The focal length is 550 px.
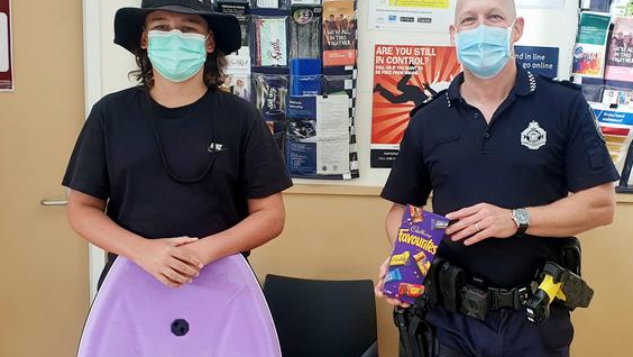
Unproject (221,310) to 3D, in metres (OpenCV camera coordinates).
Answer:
(-0.22, 0.30, 1.25)

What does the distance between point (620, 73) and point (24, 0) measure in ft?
7.38

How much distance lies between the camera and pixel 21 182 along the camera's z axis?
7.03 ft

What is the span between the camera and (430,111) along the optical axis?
1.54 metres

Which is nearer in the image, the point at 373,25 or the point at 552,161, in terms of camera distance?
the point at 552,161

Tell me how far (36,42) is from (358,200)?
4.44 ft

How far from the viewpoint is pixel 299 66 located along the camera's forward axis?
6.79 feet

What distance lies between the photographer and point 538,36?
205 cm

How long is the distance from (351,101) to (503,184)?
0.84 m

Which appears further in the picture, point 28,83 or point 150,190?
point 28,83

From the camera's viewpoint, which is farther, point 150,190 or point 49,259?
point 49,259

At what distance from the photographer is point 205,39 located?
1400 mm

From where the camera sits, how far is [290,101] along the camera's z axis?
6.85ft

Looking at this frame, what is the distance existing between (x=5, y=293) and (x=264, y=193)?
4.68ft

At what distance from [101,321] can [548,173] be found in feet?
3.69

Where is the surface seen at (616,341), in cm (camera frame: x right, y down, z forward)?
(122, 67, 221)

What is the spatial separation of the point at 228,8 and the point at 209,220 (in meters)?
1.02

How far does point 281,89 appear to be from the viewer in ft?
6.85

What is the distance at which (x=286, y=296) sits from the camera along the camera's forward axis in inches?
79.2

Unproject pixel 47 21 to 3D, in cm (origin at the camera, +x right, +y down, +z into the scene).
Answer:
(-100, -59, 209)

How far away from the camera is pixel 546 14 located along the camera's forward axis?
2.05 m
